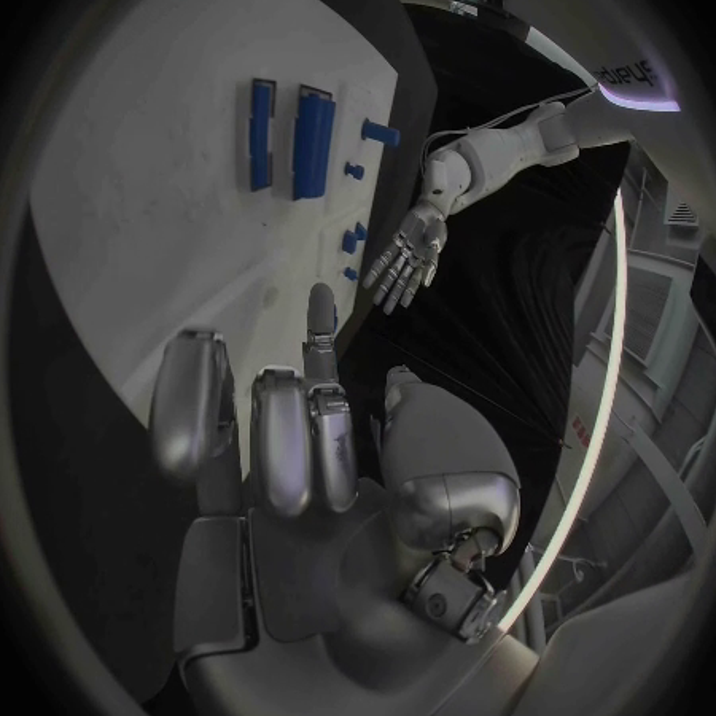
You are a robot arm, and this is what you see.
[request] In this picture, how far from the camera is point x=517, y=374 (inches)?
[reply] 35.6
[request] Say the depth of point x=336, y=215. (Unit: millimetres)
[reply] 258
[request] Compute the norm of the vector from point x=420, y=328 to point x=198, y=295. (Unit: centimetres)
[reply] 93.2
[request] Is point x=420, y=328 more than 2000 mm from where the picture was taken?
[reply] no
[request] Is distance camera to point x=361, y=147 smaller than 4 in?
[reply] no
